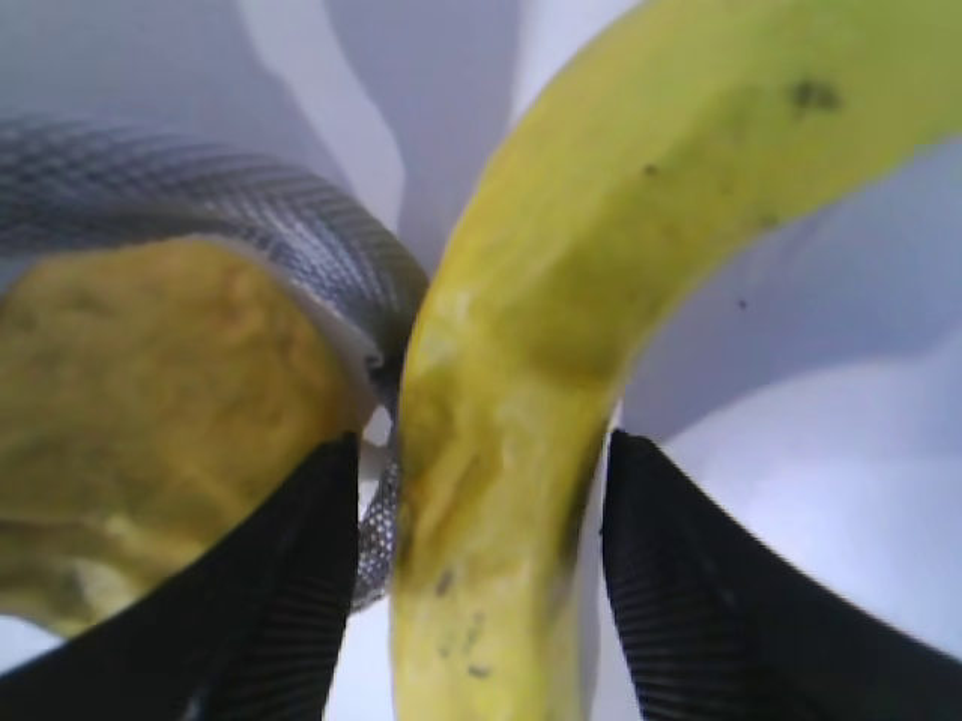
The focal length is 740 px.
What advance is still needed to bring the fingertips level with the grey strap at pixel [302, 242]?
2.9 cm
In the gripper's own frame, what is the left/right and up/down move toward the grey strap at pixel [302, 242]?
left by 3.1 cm, up by 3.3 cm
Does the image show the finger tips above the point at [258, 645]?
yes
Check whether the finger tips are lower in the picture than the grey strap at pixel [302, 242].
yes
